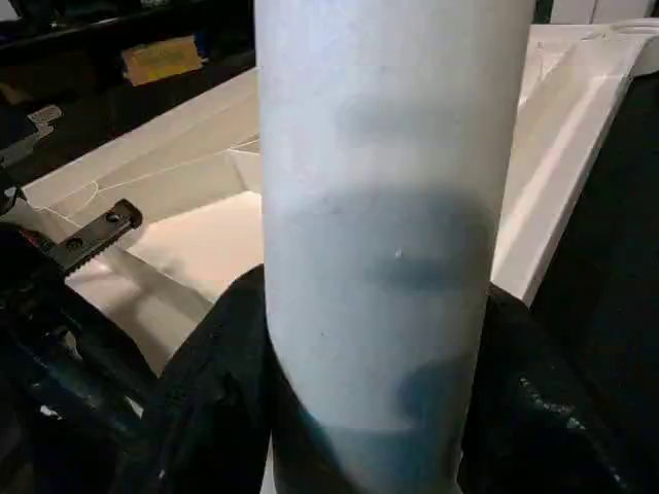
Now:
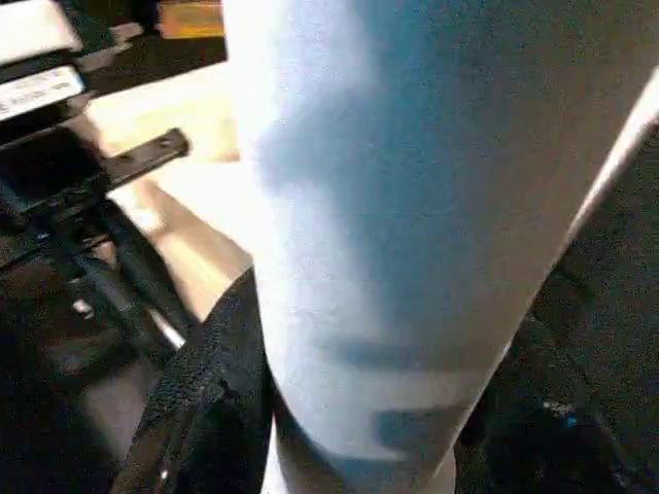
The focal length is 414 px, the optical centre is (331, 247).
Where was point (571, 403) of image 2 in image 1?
on the gripper
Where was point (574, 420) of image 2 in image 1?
on the gripper
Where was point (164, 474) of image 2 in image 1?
on the gripper
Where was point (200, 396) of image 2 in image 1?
on the gripper
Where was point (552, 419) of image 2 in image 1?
on the gripper
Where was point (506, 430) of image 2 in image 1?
on the gripper
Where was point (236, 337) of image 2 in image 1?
on the gripper
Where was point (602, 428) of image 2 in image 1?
on the gripper
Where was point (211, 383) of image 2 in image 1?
on the gripper
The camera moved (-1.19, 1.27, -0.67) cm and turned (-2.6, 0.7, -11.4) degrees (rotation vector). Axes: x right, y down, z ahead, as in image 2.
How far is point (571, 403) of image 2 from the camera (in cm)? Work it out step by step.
Match in image 1: it moves with the camera, so can't triangulate
Depth ≈ 6.5 cm
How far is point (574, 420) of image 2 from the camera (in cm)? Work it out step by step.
Match in image 1: it moves with the camera, so can't triangulate
Depth ≈ 6.2 cm
